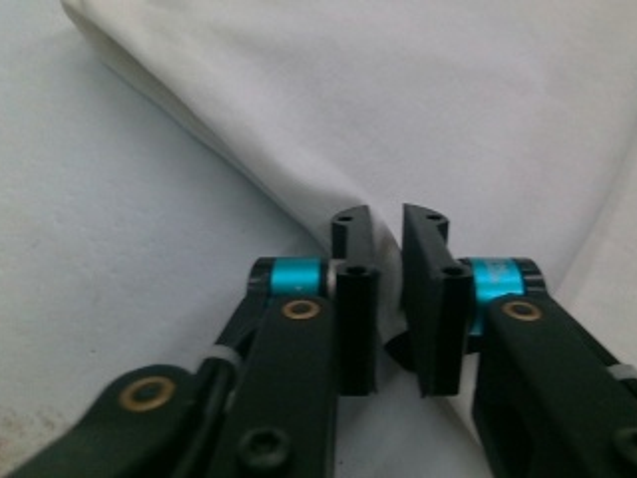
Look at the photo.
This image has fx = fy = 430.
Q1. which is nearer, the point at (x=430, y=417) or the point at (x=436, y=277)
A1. the point at (x=436, y=277)

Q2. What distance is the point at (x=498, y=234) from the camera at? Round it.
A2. 12 cm

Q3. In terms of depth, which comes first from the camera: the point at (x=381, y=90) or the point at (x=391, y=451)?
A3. the point at (x=391, y=451)

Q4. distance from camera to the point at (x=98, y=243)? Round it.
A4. 11 cm

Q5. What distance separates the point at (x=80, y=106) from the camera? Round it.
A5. 12 cm

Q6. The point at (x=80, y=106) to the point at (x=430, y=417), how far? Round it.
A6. 12 cm

